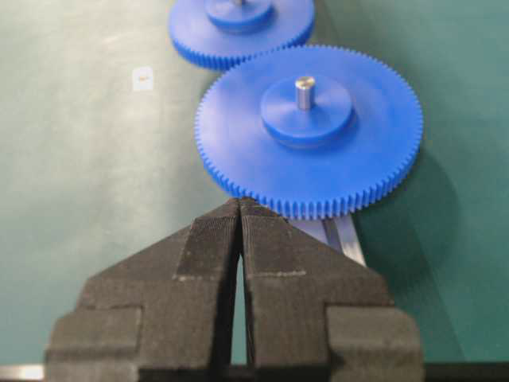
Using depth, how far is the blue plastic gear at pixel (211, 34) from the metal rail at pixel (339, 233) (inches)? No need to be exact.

The distance of the blue plastic gear at pixel (211, 34) from the metal rail at pixel (339, 233) is about 8in.

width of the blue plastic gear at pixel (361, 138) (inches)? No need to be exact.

Width-wise, the blue plastic gear at pixel (361, 138) comes in at 6in.

